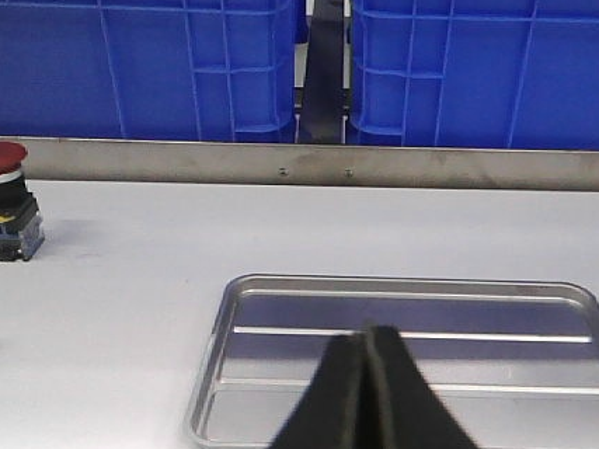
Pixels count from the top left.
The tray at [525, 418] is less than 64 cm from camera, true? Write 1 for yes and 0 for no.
1
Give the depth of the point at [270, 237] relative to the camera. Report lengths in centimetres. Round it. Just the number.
53
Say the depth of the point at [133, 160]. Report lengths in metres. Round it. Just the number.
0.61
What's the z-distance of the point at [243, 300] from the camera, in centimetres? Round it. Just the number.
45
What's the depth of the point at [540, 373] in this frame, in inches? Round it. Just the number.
15
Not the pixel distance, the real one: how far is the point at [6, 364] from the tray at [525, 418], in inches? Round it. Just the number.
11
